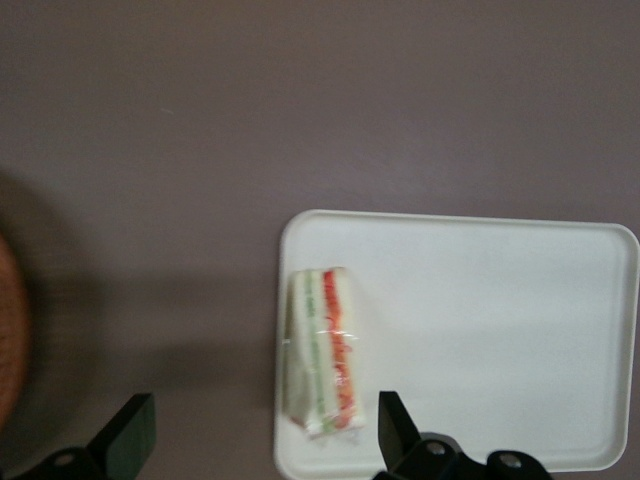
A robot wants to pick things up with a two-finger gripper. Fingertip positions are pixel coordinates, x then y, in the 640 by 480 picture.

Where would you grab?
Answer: [[274, 379], [383, 379]]

